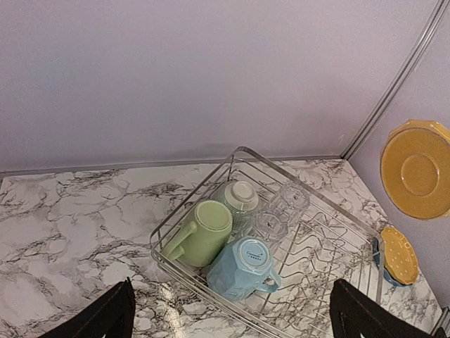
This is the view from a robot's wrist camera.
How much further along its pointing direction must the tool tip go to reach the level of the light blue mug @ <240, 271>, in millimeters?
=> approximately 150mm
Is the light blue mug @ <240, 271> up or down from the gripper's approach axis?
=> down
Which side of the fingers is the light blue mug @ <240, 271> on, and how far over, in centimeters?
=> right by 1.2cm
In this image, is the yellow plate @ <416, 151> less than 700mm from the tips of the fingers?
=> yes
